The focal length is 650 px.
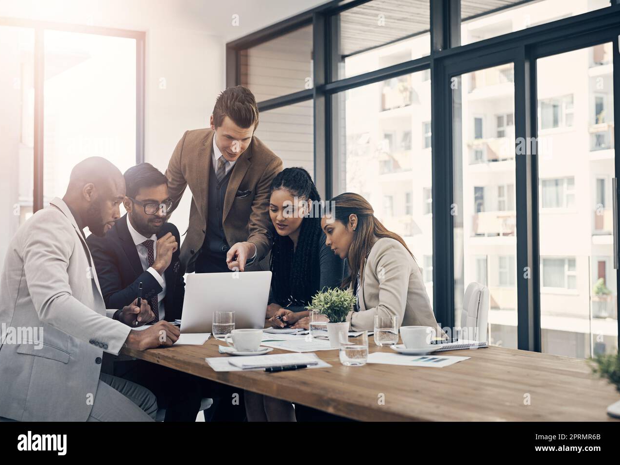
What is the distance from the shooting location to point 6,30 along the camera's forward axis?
515cm

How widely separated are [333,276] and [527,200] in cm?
120

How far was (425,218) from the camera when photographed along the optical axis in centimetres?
431

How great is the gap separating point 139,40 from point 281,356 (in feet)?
14.5

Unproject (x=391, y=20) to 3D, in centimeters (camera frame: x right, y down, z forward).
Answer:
(58, -151, 461)

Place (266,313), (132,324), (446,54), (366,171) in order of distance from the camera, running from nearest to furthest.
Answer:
(132,324) → (266,313) → (446,54) → (366,171)

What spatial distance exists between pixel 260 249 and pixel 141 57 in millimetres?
2878

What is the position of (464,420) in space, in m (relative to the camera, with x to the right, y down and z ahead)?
(0.31, 0.37, 1.29)

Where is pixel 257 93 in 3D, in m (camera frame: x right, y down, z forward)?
(-0.48, -1.25, 5.85)

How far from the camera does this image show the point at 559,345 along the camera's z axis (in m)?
3.59

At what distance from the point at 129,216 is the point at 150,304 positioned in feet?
1.55

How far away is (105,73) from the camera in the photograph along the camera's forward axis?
5.55 metres

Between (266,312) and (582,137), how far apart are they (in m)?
1.92

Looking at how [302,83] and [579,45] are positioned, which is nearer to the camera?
[579,45]

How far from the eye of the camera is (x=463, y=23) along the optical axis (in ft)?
13.4

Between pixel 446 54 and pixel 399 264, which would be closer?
pixel 399 264

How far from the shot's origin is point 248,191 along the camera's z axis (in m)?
3.87

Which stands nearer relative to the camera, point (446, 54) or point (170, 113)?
point (446, 54)

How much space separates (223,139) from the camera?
377 centimetres

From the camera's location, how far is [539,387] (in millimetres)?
1607

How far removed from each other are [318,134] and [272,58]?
102cm

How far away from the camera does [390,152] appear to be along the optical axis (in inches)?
181

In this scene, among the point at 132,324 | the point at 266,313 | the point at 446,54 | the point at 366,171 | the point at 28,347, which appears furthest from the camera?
the point at 366,171
